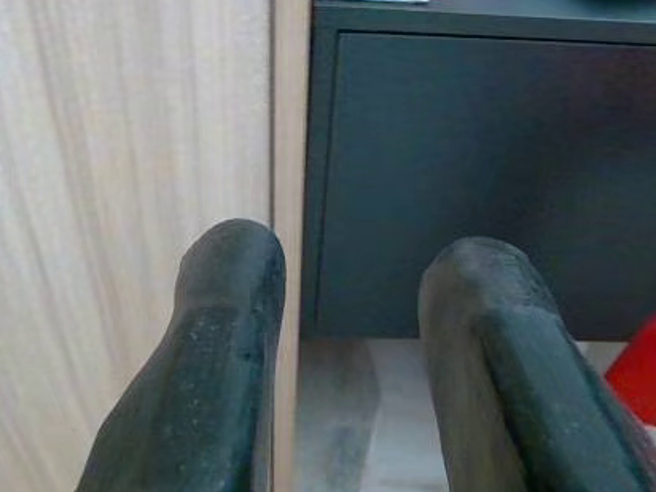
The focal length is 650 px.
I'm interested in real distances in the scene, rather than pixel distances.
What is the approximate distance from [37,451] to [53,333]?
0.149 metres

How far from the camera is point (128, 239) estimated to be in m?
0.378

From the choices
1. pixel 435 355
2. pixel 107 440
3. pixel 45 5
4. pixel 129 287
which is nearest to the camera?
pixel 107 440

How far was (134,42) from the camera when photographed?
0.301 metres

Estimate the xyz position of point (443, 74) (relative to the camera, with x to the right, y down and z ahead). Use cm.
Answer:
(8.8, -13.3, 50.3)

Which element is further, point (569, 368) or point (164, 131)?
point (164, 131)

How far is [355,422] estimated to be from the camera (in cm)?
87.7

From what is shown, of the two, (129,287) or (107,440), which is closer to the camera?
(107,440)

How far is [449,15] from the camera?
1.562 feet

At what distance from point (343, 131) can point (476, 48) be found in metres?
0.120

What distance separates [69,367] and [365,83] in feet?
0.990

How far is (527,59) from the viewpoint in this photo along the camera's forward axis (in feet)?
1.641

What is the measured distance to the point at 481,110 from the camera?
1.725ft

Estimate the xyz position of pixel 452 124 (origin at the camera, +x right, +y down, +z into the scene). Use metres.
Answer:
(0.101, -0.099, 0.531)

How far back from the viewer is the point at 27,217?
0.364 meters

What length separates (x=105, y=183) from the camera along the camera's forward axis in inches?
13.85

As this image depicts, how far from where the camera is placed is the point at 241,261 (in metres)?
0.090

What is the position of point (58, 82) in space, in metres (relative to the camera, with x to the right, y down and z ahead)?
(-0.131, -0.080, 0.311)

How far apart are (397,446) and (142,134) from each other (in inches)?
25.16

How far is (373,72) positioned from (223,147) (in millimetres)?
198

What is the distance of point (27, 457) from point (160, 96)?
357 mm

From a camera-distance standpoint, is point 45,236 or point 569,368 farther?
point 45,236

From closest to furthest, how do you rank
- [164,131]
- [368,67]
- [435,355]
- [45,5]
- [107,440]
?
[107,440], [435,355], [45,5], [164,131], [368,67]
